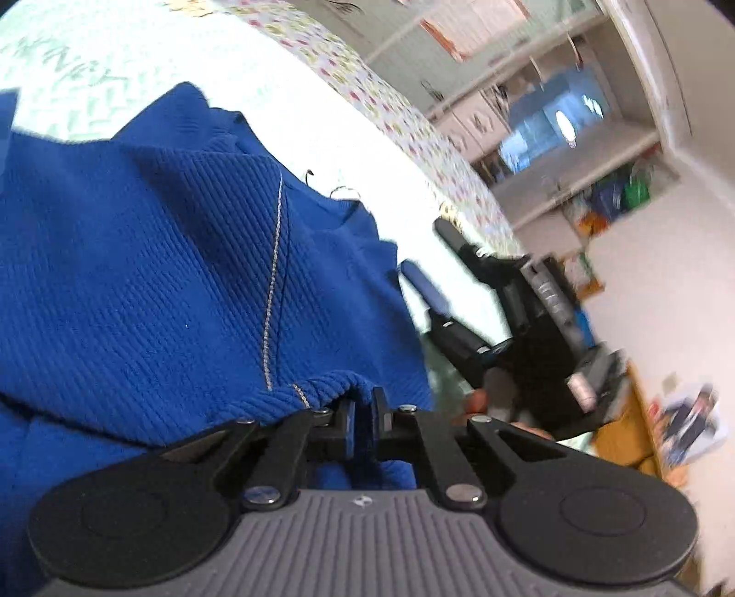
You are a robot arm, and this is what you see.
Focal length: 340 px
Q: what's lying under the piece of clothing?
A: a pale mint quilted cover
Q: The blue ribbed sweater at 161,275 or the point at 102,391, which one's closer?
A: Going with the point at 102,391.
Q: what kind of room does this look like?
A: it looks like a lived-in bedroom with shelves and drawers in the background.
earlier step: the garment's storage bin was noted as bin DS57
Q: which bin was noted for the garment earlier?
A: bin DS57
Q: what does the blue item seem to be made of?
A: ribbed knit fabric
